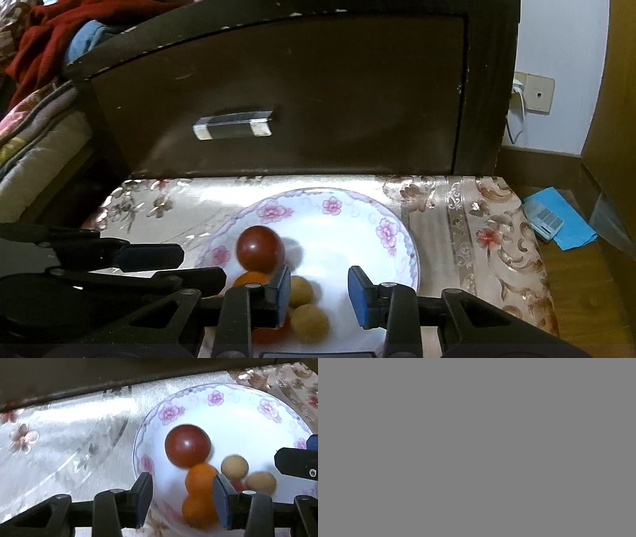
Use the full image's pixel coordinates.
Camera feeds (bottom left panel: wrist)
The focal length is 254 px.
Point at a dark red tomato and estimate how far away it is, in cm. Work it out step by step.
Pixel: (187, 445)
Edge pixels: (166, 453), (208, 437)
Apparent size = sqrt((208 - 166)^2 + (453 - 437)^2) = 45 px
Actual size ≈ 4.1 cm
Distance = focal length * actual size / apparent size = 254 * 4.1 / 45 = 23.1 cm
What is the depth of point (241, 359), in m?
0.319
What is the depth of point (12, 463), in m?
0.229
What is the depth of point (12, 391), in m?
0.253
